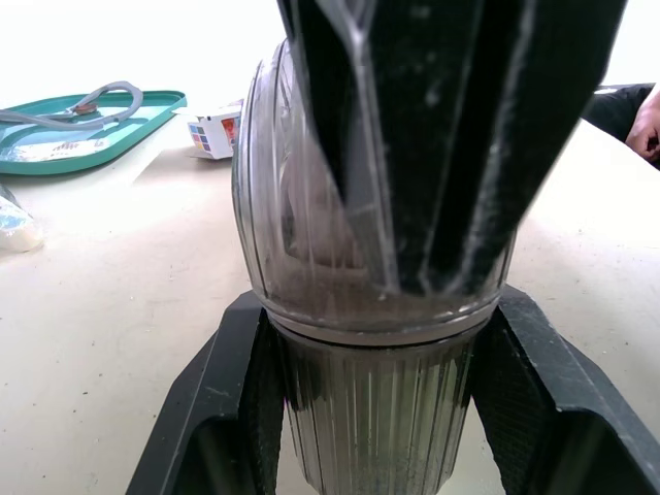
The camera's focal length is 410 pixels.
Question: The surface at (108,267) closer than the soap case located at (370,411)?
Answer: no

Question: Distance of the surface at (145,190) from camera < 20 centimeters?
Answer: no

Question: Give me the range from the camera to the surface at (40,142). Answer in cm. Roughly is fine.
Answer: 39 centimeters

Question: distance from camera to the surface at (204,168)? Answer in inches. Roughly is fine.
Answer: 13 inches

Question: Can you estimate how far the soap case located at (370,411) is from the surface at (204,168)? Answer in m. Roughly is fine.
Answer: 0.30 meters

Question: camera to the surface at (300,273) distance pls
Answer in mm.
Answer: 60 millimeters

